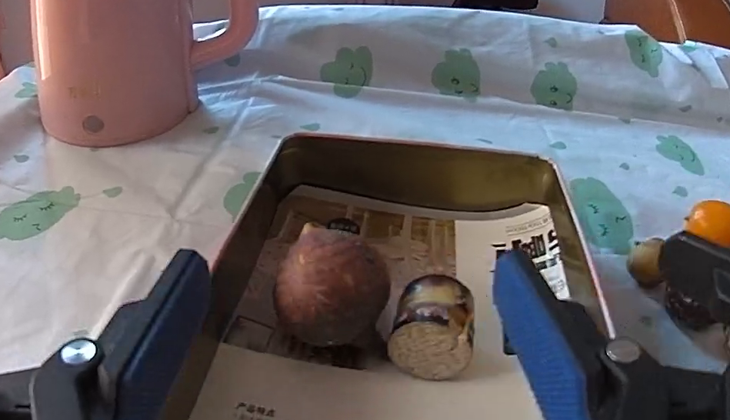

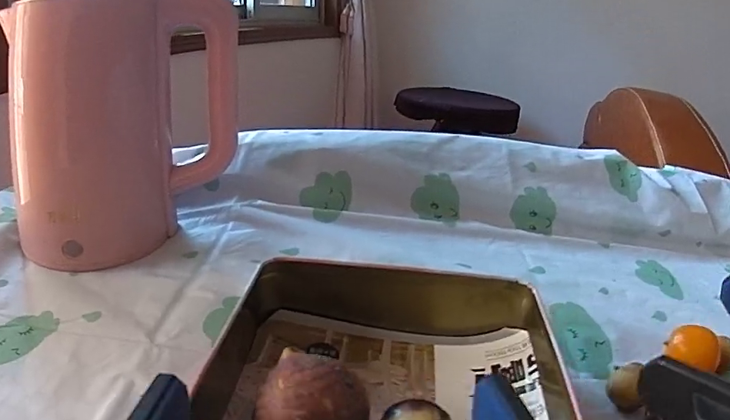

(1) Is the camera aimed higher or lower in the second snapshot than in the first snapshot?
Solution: higher
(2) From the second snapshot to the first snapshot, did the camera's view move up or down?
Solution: down
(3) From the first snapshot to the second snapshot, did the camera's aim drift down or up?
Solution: up
